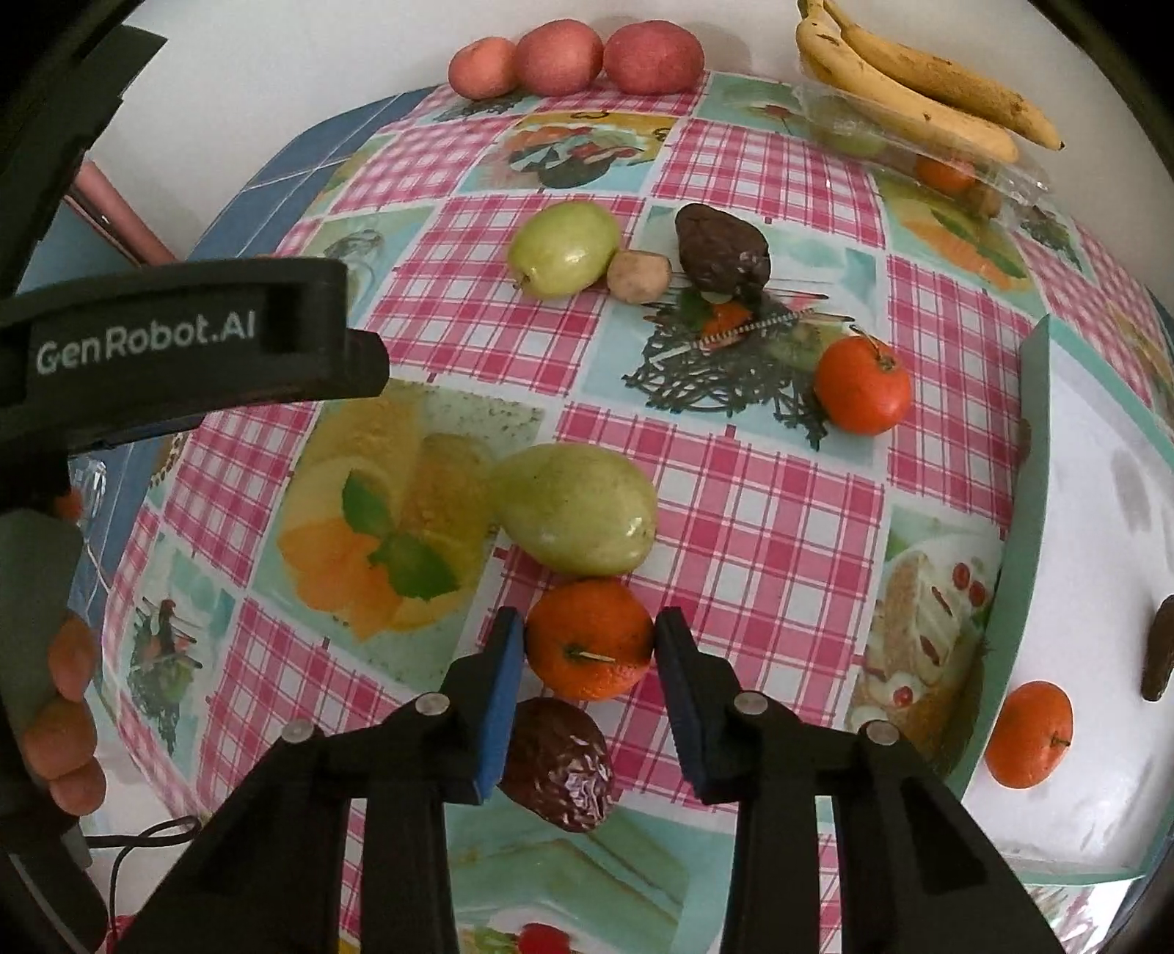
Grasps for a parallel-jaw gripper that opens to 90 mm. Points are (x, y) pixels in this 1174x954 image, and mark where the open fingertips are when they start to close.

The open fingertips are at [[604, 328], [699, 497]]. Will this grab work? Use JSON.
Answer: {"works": false, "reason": "misses"}

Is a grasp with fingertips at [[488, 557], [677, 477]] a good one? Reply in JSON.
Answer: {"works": true}

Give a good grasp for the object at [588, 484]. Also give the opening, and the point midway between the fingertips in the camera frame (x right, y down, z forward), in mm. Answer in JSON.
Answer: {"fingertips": [[500, 573], [664, 462]], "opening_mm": 65, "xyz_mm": [-1, 4, 145]}

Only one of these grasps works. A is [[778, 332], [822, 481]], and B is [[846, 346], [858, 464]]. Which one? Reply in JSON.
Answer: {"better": "B", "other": "slips"}

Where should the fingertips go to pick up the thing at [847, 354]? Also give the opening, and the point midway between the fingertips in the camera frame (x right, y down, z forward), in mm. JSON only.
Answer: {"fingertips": [[792, 352], [911, 452]], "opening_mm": 59, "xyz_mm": [99, -39, 142]}

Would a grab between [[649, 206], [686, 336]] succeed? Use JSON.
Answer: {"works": false, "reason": "slips"}

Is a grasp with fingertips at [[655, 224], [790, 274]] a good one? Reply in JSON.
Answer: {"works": true}

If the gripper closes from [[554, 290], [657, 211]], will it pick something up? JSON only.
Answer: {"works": false, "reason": "finger_hits_object"}

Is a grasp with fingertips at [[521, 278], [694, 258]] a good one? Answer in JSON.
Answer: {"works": false, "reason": "slips"}

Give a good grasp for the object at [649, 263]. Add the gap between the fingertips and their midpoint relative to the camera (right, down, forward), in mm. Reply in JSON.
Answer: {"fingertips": [[540, 324], [624, 230]], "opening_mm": 66, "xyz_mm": [0, -100, 176]}

